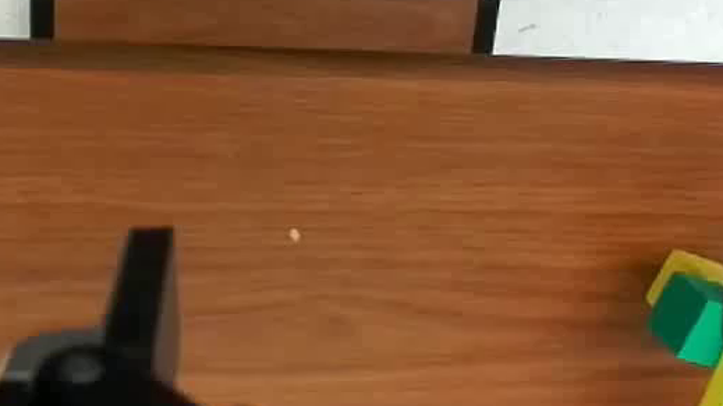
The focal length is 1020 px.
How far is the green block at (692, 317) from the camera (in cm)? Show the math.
Real span: about 3.5 cm
Endpoints: (679, 357), (705, 280)
Span in the image = sqrt((705 - 679)^2 + (357 - 280)^2) = 81 px
Depth = focal length * real span / span in the image = 1020 * 3.5 / 81 = 44.1 cm
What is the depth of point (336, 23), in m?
1.198
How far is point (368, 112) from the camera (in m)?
0.444
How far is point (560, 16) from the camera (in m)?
1.323
